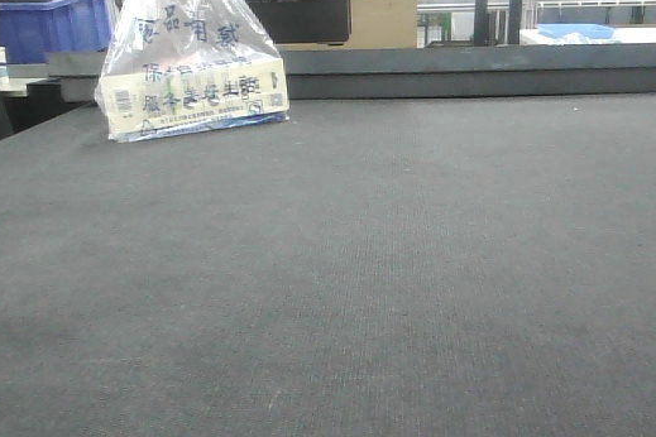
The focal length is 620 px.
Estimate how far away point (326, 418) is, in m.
0.292
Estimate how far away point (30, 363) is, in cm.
33.7
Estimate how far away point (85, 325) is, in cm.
37.4
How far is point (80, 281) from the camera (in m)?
0.432
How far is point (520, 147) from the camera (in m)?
0.740
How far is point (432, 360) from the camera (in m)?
0.336
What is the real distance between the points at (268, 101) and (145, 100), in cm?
16.2
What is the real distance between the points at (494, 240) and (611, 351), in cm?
16.5
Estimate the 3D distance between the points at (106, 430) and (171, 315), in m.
0.110
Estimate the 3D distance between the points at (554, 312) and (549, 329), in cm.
2.0
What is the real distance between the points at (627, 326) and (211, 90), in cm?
66.2
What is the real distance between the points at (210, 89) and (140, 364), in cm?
58.7
